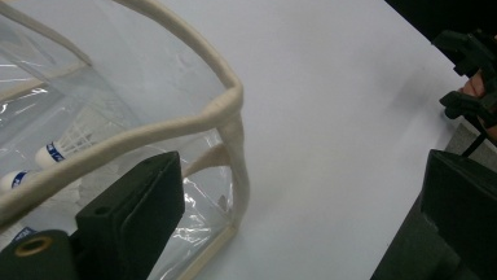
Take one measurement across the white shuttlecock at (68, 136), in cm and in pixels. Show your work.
Physical size ≈ 6.9 cm
Opposite edges: (36, 152), (106, 118)
Size in the image = √((106 − 36)² + (152 − 118)²) = 78 px
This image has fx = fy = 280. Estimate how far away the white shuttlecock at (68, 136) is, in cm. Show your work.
Depth = focal length × physical size / size in the image = 280 × 6.9 / 78 = 24.8 cm
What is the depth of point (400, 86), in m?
0.472
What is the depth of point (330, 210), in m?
0.335
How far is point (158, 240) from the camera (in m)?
0.078
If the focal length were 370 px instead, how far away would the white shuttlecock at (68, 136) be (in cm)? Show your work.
Depth = focal length × physical size / size in the image = 370 × 6.9 / 78 = 32.7 cm
